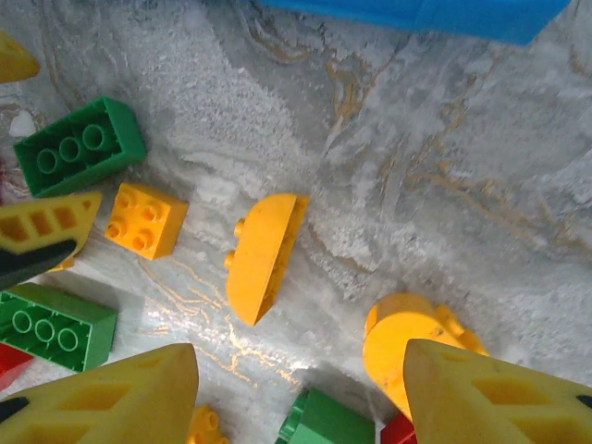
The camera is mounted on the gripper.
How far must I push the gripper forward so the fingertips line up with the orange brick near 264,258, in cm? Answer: 7.0
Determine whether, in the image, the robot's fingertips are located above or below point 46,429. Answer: above
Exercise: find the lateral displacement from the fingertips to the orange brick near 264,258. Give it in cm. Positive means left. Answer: 1.6
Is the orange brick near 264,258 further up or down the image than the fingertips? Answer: up
